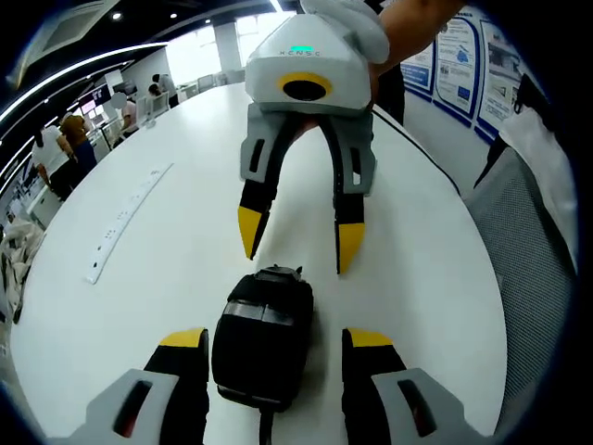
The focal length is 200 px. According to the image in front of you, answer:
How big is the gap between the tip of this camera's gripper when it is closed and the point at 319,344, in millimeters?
48

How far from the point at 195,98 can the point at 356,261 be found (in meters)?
1.512

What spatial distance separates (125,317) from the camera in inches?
6.17

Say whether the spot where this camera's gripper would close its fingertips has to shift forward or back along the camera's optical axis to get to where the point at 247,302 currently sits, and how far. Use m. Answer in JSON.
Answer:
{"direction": "back", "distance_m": 0.028}

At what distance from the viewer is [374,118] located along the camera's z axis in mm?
484

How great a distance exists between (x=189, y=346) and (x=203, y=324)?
0.279ft

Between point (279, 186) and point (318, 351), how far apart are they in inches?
8.38

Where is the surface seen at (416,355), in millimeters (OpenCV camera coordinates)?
(119, 107, 121)

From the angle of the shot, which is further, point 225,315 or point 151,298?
point 151,298

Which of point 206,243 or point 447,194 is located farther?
point 447,194

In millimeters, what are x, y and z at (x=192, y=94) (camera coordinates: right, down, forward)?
(-2240, -3461, 3495)

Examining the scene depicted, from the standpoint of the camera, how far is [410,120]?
1603 millimetres

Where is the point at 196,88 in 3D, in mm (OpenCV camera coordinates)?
(-2160, -3654, 3511)

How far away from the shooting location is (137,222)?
252 mm

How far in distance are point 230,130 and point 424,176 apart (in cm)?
46.3

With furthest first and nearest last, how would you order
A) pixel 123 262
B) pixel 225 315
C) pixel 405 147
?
pixel 405 147
pixel 123 262
pixel 225 315

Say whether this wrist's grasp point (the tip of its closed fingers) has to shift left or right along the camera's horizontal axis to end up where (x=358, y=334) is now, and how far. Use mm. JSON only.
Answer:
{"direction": "right", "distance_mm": 36}

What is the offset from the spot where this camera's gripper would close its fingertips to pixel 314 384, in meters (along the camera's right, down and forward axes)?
(0.021, 0.058, 0.005)

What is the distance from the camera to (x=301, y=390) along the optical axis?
0.388ft

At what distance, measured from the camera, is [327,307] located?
0.162 meters

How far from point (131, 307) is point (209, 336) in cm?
11.2

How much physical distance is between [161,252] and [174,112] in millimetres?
1049

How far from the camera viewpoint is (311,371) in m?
0.128

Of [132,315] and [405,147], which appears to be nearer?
[132,315]

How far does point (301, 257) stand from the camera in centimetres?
19.6

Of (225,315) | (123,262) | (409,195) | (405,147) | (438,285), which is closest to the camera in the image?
(225,315)

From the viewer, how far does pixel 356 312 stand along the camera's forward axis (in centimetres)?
15.6
